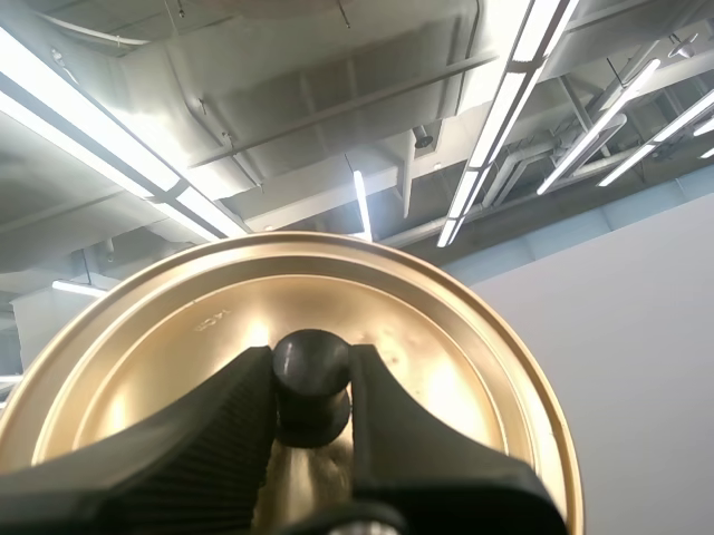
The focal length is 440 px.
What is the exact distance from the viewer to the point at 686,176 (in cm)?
456.2

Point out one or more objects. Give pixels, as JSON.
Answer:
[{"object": "lid", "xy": [445, 368]}]

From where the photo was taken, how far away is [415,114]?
7.096 ft

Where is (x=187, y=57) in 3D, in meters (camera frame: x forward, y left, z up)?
(1.538, 0.633, 0.747)

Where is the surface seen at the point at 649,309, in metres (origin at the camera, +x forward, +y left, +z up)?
(0.502, -0.332, -0.051)

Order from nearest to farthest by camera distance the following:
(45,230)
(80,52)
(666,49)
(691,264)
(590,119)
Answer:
(691,264) → (80,52) → (45,230) → (666,49) → (590,119)

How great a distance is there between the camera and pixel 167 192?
1.75 meters

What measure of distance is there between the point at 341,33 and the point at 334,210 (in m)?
2.19

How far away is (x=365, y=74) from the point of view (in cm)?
175.3

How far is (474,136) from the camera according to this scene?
10.237 feet

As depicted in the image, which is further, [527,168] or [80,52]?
[527,168]

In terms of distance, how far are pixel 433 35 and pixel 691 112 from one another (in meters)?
3.21

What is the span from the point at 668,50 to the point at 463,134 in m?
1.41

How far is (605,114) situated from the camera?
3334mm

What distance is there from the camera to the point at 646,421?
1.591 feet

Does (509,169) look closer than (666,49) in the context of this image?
No

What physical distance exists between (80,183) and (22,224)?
423 millimetres

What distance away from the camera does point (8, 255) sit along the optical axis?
2135mm
